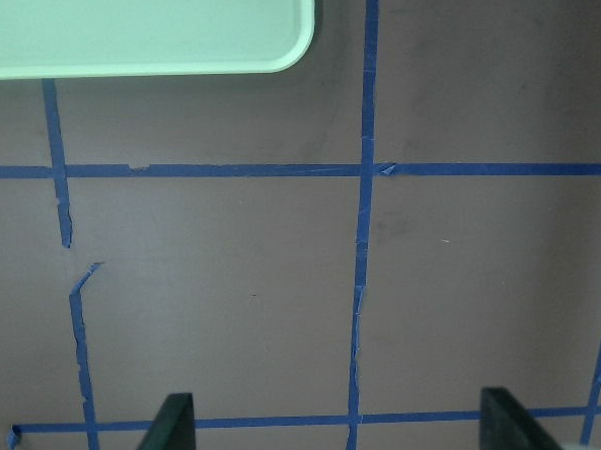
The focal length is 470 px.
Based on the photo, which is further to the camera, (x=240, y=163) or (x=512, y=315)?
(x=512, y=315)

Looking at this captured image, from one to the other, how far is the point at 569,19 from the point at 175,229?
13.69 inches

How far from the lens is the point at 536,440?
0.11 m

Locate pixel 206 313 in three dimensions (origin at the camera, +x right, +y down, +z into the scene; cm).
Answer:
(-8.2, 7.7, 40.7)

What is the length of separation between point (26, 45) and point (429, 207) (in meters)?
0.33

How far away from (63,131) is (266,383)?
27.3 centimetres

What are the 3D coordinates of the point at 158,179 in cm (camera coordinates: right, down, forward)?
(-11.3, -3.6, 37.4)

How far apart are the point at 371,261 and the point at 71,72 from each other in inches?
10.72

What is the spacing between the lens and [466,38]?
360 mm

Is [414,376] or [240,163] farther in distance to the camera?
[414,376]

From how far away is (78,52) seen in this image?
0.34 metres

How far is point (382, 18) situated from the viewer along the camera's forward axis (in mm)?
353

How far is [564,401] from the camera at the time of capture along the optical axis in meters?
0.46

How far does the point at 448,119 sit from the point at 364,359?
22.2 centimetres

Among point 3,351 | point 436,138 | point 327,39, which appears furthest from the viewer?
point 3,351

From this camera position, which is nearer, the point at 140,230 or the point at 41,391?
the point at 140,230

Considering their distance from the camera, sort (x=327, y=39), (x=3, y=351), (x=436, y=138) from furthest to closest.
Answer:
(x=3, y=351) → (x=436, y=138) → (x=327, y=39)

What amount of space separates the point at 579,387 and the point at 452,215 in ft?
0.73

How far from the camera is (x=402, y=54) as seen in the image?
1.182 feet

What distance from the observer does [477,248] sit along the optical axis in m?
0.41

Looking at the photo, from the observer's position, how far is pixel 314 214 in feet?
1.28

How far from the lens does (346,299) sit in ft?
1.35

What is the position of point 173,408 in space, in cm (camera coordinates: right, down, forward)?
(-3.6, 5.2, 13.3)
